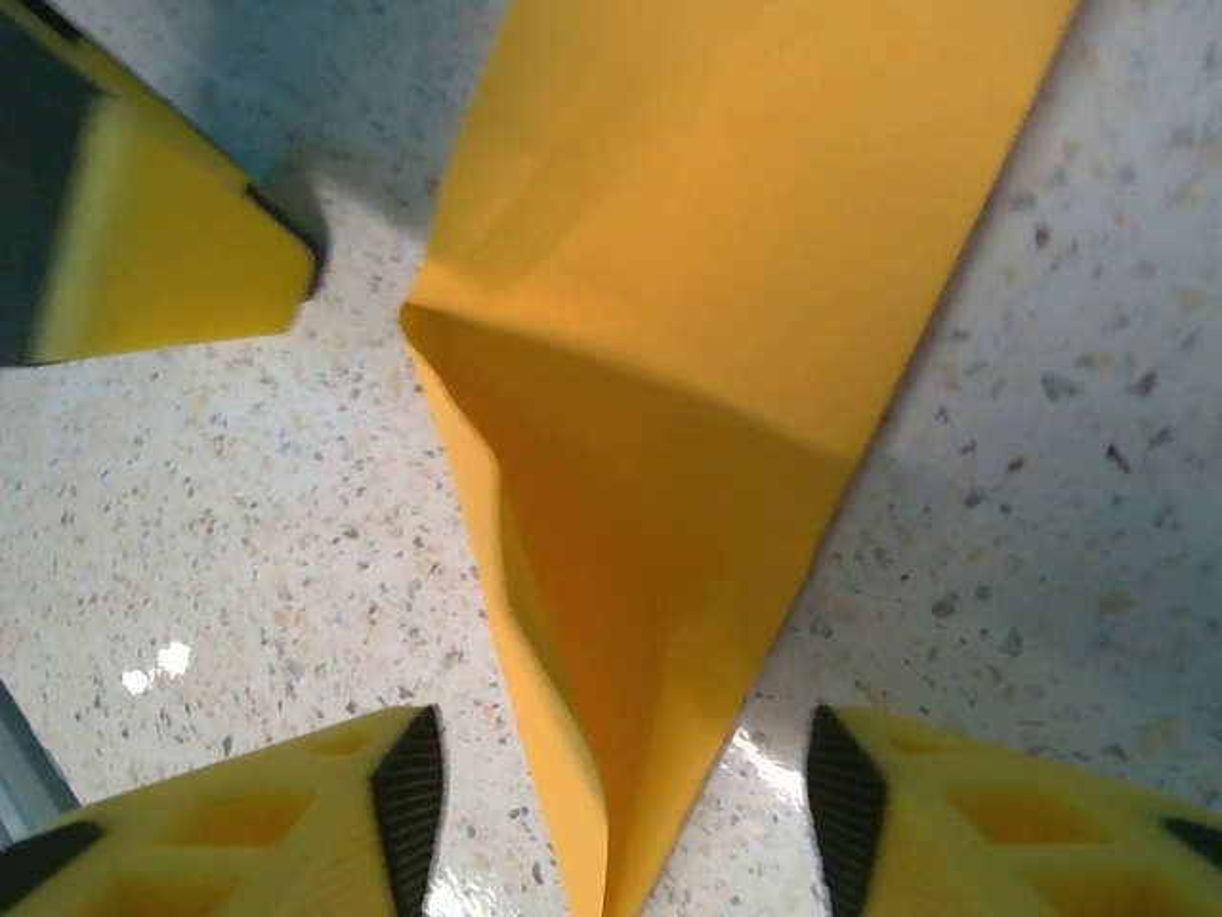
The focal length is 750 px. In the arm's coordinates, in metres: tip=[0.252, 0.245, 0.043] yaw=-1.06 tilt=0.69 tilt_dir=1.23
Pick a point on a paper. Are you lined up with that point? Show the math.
Paper: at (711, 201)
Going straight down, the gripper lands at: (725, 682)
Error right in the image ≈ -0.001 m
Error up in the image ≈ 0.081 m
Image right, in the arm's axes = (cos(yaw), sin(yaw)) = (cos(-1.06), sin(-1.06)) = (0.489, -0.872)
Image up, in the arm's axes = (-sin(yaw), cos(yaw)) = (0.872, 0.489)
Move = error right · image right + error up · image up = -0.001 · (0.489, -0.872) + 0.081 · (0.872, 0.489) = (0.070, 0.040) m
New position = tip + move = (0.252, 0.245) + (0.070, 0.040) = (0.322, 0.285) m
Distance to move = √(0.070² + 0.040²) = 0.081 m
Lined up (within 0.02 m)? 0.081 ≥ 0.02, so no
